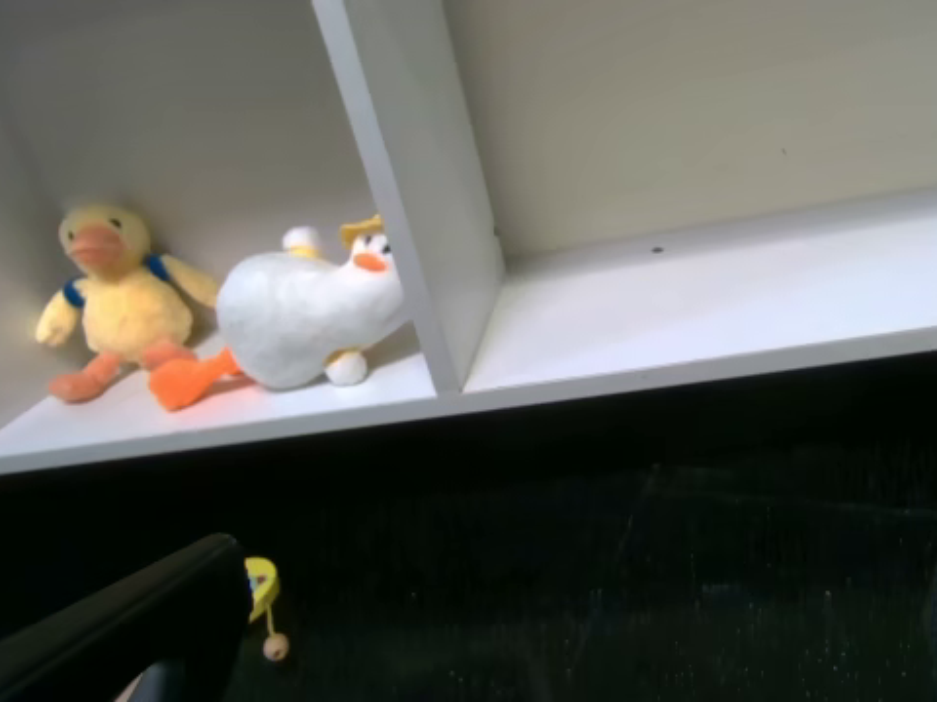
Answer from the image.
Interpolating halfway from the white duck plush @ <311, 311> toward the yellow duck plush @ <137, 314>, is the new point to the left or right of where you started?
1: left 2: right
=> 1: left
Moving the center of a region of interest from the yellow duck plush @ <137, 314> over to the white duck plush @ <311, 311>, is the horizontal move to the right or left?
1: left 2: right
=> 2: right
